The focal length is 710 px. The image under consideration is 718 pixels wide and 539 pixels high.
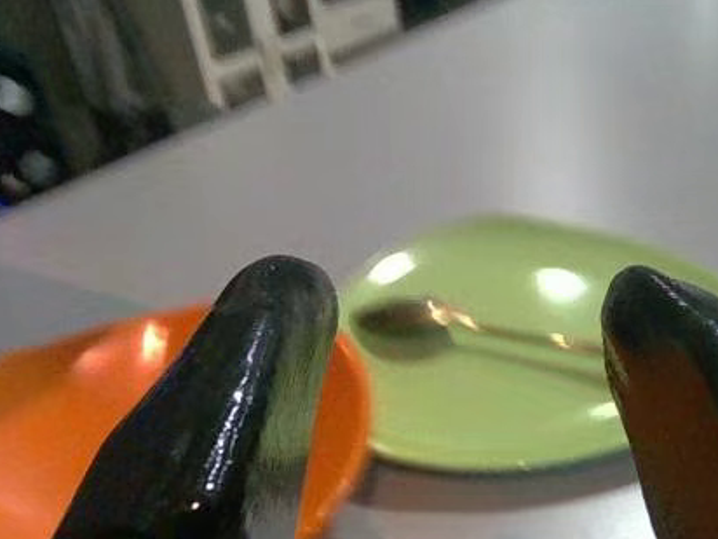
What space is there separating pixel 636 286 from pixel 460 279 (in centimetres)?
29.4

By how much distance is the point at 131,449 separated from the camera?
6.5 cm

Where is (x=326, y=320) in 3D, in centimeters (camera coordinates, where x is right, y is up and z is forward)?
(-0.4, -0.7, 10.0)

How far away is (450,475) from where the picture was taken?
0.277m

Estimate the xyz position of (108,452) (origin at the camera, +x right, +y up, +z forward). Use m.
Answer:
(-0.022, -0.016, 0.067)

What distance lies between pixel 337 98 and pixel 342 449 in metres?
0.597

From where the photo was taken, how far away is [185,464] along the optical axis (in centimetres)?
6.2

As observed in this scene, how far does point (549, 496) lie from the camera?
0.259 m

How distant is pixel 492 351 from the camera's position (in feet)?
1.086

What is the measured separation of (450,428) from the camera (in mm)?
293

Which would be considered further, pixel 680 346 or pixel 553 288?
pixel 553 288

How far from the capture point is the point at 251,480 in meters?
0.065

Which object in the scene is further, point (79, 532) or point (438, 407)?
point (438, 407)

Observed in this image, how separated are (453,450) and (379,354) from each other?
74mm

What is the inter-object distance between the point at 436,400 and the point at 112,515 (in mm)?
257

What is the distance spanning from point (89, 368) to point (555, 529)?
0.655 feet

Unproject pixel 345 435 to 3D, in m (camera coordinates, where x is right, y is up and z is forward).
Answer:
(-0.004, -0.059, 0.259)

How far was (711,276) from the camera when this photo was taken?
35.0 cm

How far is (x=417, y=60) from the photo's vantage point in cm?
85.1

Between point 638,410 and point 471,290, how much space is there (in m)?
0.284
